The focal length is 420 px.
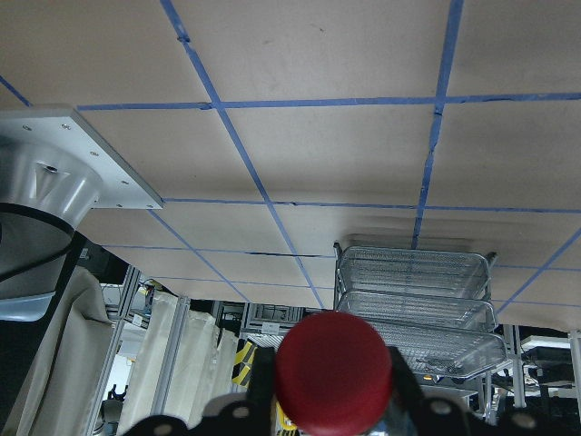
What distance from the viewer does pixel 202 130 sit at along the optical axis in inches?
20.72

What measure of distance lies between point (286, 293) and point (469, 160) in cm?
78.1

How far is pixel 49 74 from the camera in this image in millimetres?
468

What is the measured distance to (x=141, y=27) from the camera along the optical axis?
0.390m

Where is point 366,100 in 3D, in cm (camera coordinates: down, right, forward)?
(-12.5, 7.7, 44.0)

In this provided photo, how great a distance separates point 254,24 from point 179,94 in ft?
0.457

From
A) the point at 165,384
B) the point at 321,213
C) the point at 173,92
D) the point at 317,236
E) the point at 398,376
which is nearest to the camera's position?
the point at 398,376

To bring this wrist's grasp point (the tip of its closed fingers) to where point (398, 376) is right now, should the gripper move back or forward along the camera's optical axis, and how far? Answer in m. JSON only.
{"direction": "back", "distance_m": 0.025}

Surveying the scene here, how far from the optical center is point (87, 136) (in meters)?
0.552

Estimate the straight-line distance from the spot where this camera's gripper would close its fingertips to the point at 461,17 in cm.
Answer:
30.8

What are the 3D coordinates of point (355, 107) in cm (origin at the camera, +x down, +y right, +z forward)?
(-12.0, 6.7, 45.3)

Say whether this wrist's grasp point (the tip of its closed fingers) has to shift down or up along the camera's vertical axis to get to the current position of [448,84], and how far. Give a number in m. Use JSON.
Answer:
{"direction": "up", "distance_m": 0.187}

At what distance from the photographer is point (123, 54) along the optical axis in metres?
0.425

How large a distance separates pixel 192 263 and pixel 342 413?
975 millimetres

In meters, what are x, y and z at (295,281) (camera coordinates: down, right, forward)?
(0.157, 0.006, 1.074)

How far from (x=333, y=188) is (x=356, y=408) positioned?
506mm

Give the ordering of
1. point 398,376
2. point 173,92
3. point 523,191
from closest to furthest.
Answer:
point 398,376 < point 173,92 < point 523,191

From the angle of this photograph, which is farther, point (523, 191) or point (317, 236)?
point (317, 236)

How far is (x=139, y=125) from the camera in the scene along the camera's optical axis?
1.758ft

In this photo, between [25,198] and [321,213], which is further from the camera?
[321,213]

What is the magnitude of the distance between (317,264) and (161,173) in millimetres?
422

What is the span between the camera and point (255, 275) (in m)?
1.078

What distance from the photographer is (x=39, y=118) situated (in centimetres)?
52.8

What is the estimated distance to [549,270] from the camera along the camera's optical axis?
79.0cm

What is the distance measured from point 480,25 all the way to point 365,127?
6.46 inches

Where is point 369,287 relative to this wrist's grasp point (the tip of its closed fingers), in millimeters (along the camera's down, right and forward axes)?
(90, 155, 756)

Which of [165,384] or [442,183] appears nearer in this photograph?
[442,183]
